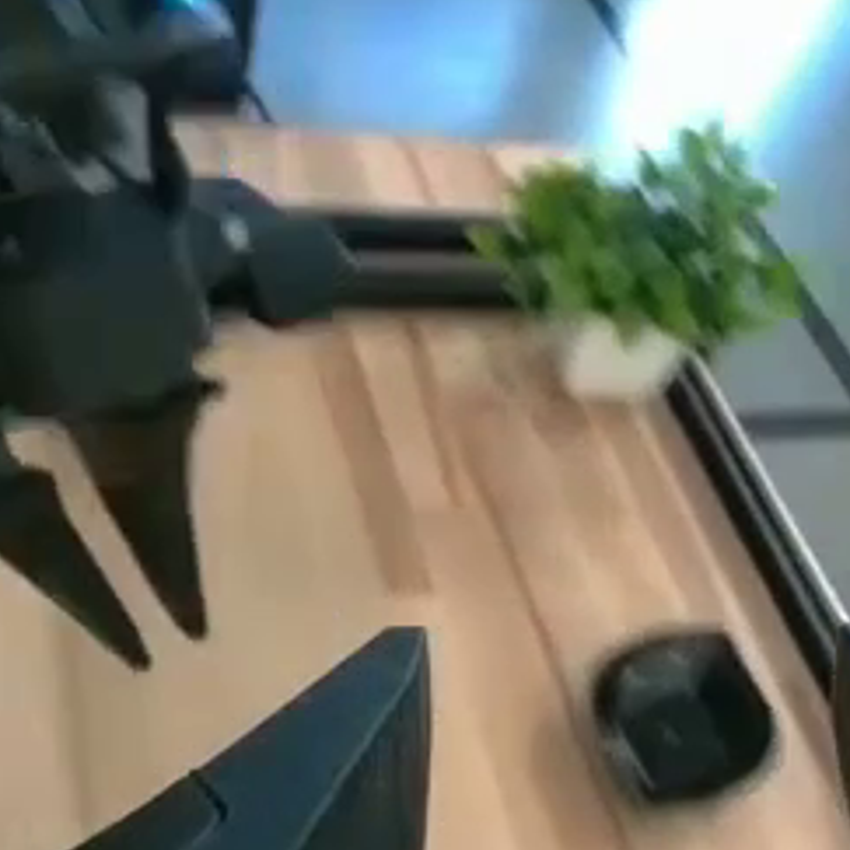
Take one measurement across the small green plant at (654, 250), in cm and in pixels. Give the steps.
Actual size: about 13.8 cm
Opposite edges: (514, 286), (762, 224)
Apparent size = sqrt((762 - 514)^2 + (286 - 224)^2) = 256 px
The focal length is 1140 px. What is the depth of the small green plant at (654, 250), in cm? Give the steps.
Depth = focal length * actual size / apparent size = 1140 * 13.8 / 256 = 61.5 cm
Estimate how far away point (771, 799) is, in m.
0.529
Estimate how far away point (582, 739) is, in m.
0.521
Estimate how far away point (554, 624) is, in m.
0.562
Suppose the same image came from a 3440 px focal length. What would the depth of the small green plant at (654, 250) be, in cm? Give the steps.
Depth = focal length * actual size / apparent size = 3440 * 13.8 / 256 = 185.4 cm
